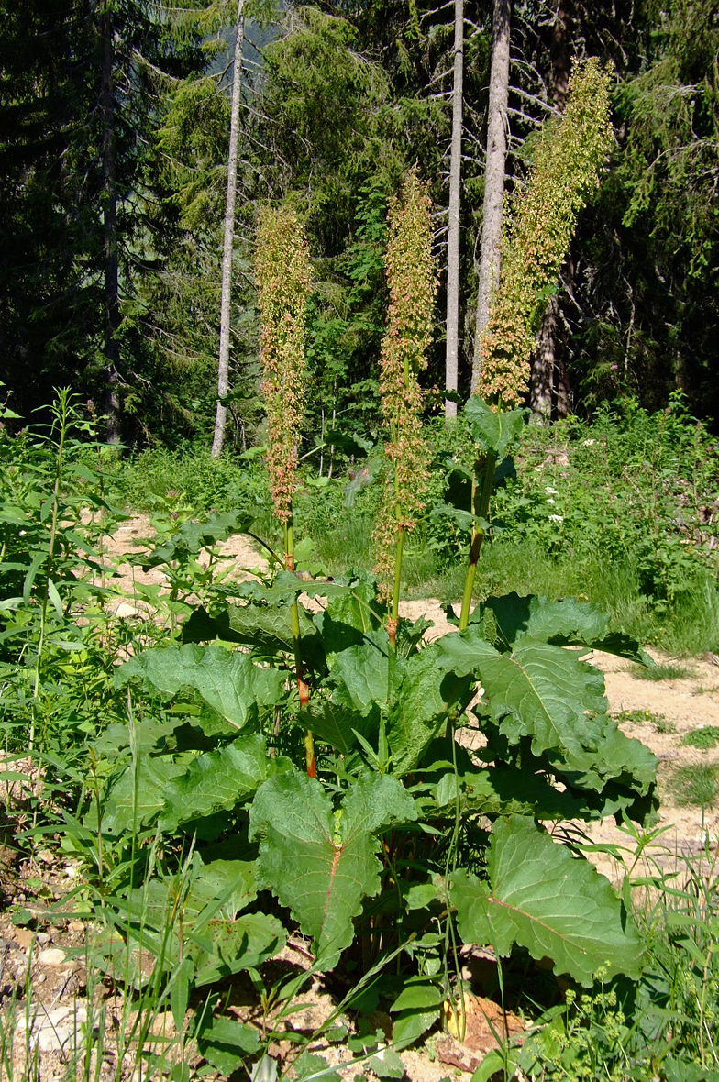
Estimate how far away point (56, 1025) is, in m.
1.677
